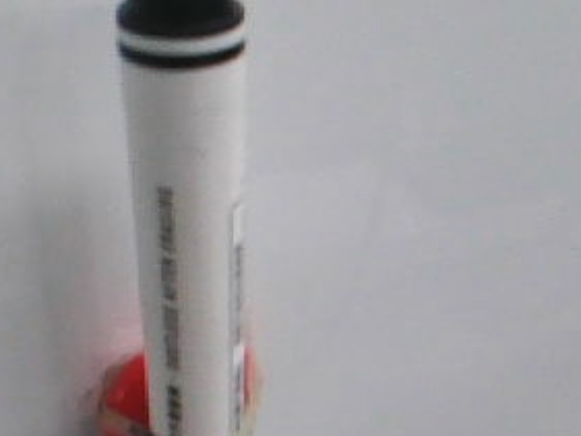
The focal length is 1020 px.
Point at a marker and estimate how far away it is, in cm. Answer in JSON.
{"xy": [182, 15], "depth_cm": 12.1}
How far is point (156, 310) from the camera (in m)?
0.147
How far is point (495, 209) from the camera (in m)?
0.201
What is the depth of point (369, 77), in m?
0.167
